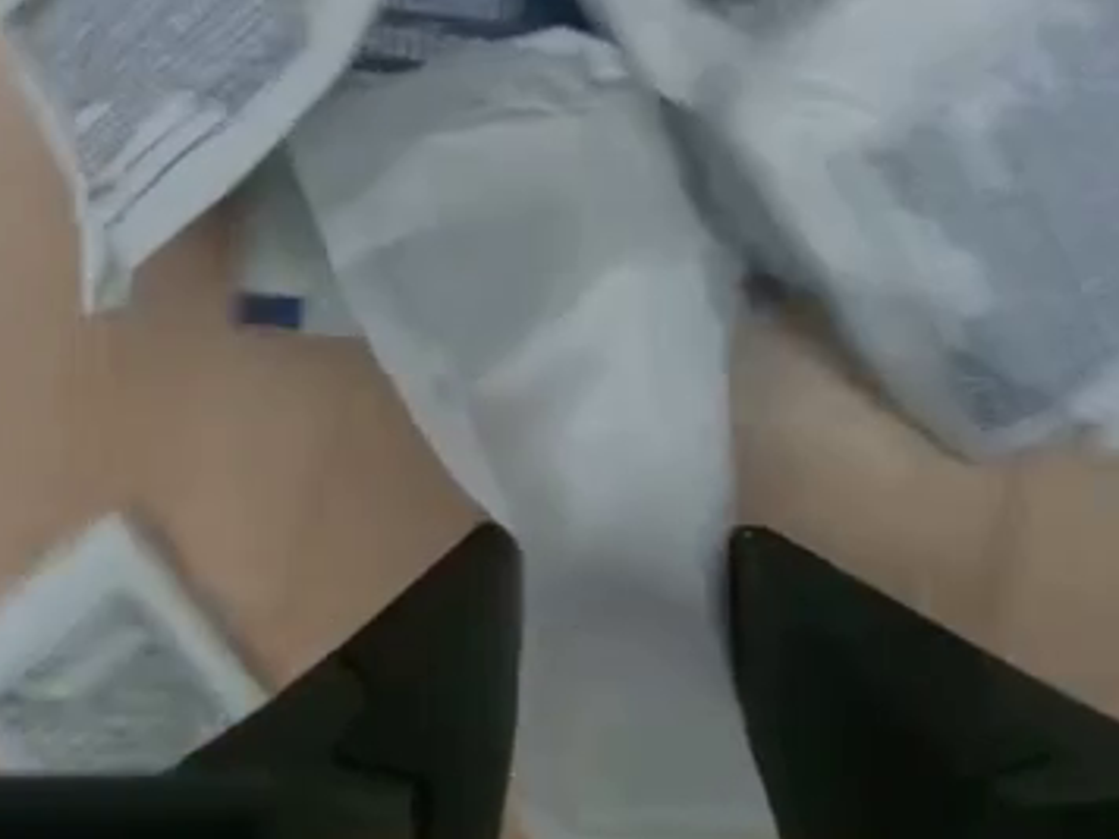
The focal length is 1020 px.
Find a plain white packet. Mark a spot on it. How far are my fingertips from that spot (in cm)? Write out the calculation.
Where the fingertips would meet: pixel (631, 563), depth ≈ 10.9 cm
Plain white packet: pixel (539, 274), depth ≈ 9.5 cm
Forward = object depth - fingertip depth = 9.5 - 10.9 = -1.4 cm
Right of the fingertips ≈ -1.0 cm
Down from the fingertips ≈ -2.9 cm
Straight-line distance = √(forward² + right² + down²) = √((-1.4)² + (-1.0)² + (-2.9)²) = 3.4 cm
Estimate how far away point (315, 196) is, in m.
0.094
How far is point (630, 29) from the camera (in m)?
0.088
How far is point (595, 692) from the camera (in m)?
0.106
